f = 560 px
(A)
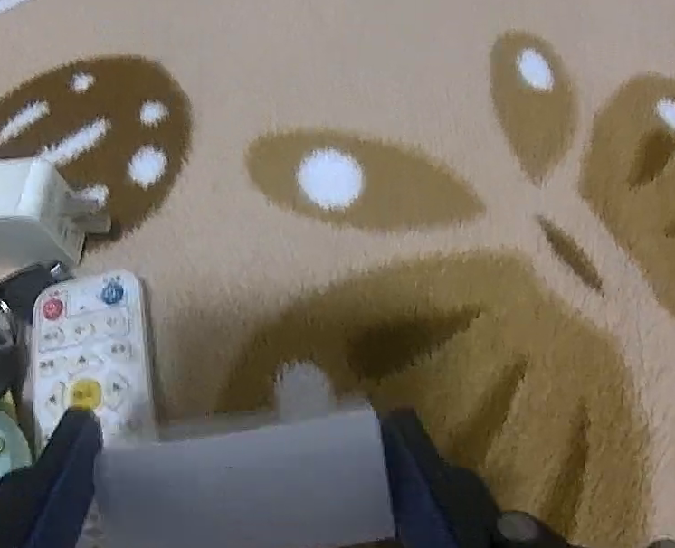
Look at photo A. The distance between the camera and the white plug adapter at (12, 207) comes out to 16.4 centimeters.
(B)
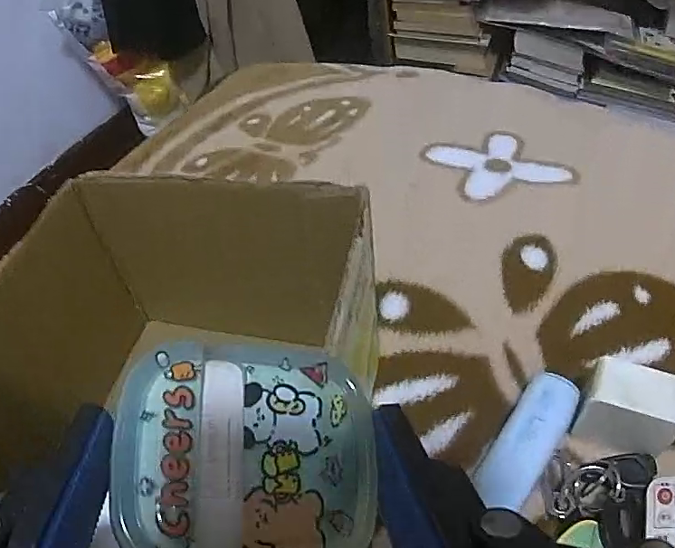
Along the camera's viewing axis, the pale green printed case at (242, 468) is 10.2 centimeters out.
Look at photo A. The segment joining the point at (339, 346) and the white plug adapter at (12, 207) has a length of 12.1 centimeters.
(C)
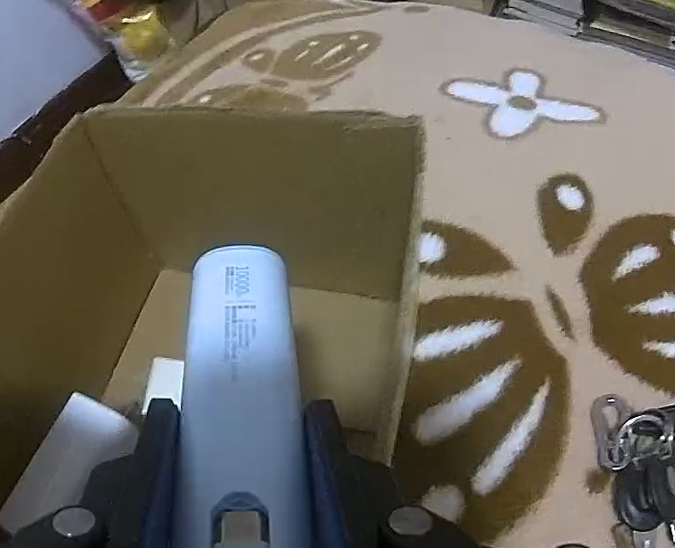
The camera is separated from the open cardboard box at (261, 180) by 22.3 centimeters.
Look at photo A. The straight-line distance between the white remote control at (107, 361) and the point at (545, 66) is 24.0 centimeters.
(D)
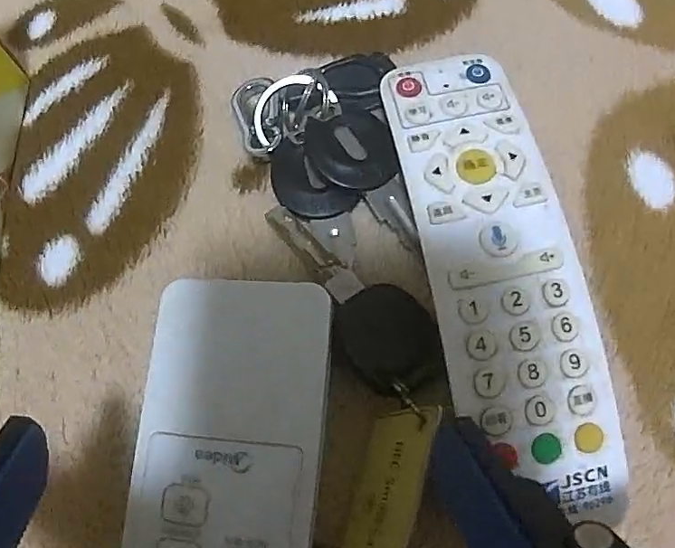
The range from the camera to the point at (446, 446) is 10.8 centimeters.
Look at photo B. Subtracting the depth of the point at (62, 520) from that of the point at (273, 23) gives 97.9 centimeters.
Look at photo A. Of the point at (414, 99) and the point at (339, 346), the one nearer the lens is the point at (339, 346).
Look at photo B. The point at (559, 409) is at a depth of 23.9 centimeters.
